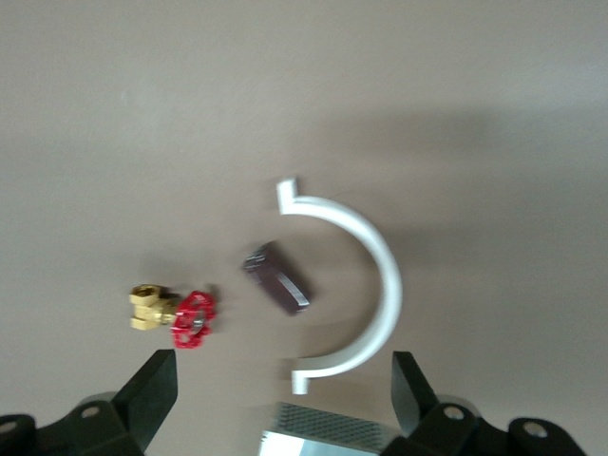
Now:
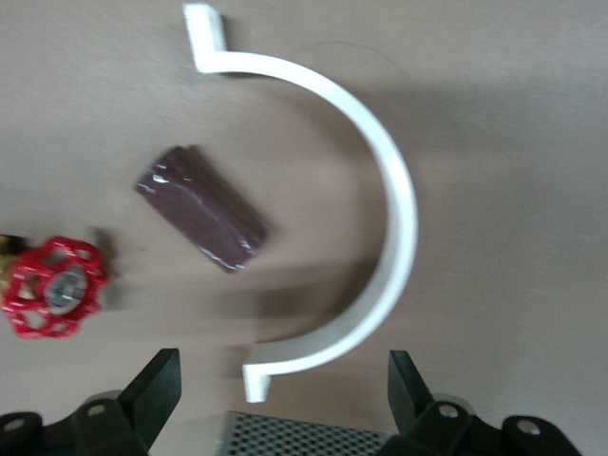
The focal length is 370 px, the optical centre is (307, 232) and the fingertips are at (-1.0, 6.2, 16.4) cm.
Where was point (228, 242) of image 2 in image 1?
[291, 299]
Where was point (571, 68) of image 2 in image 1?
[498, 221]
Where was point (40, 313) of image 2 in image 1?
[187, 335]
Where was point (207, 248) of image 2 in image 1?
[278, 301]
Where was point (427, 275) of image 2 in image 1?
[408, 322]
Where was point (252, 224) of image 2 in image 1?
[305, 289]
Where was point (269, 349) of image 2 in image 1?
[308, 361]
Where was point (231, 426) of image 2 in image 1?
[280, 410]
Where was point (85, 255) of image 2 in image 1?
[206, 300]
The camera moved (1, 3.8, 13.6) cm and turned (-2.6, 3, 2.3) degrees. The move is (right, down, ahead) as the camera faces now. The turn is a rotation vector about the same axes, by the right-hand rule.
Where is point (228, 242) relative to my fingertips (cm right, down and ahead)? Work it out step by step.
In image 1: (291, 299)
Lens distortion: small
With the camera's turn undone = (291, 299) rotated by (2.6, -3, -2.3) degrees = (274, 283)
Parallax in x = 274 - 228 = 46 px
Pixels from centre = 274 - 307 = -33 px
Depth = (focal length * move right - pixels from centre * move ahead) / parallax = (370 * 1 - (-33) * 13.6) / 46 = (370 - (-448.8)) / 46 = 818.8 / 46 = 17.8 cm
Right of the camera = (x - centre x) * depth / focal length = (228 - 307) * 17.8 / 370 = -3.8 cm
Down from the camera = (y - centre y) * depth / focal length = (242 - 232) * 17.8 / 370 = 0.5 cm
From the fingertips = (right, down, depth) - fingertips = (-3.8, 0.5, 17.8) - (-1.0, 6.2, 16.4) = (-2.8, -5.7, 1.4) cm
Between the fingers? no
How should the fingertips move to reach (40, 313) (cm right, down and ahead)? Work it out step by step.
In image 1: (187, 335)
Lens distortion: small
With the camera's turn undone = (187, 335) rotated by (2.6, -3, -2.3) degrees = (171, 324)
Parallax in x = 171 - 40 = 131 px
Pixels from centre = 171 - 307 = -136 px
Depth = (focal length * move right - pixels from centre * move ahead) / parallax = (370 * 1 - (-136) * 13.6) / 131 = (370 - (-1849.6)) / 131 = 2219.6 / 131 = 16.9 cm
Right of the camera ≈ -12.4 cm
Down from the camera ≈ 3.8 cm
From the fingertips = (right, down, depth) - fingertips = (-12.4, 3.8, 16.9) - (-1.0, 6.2, 16.4) = (-11.4, -2.4, 0.5) cm
Between the fingers? no
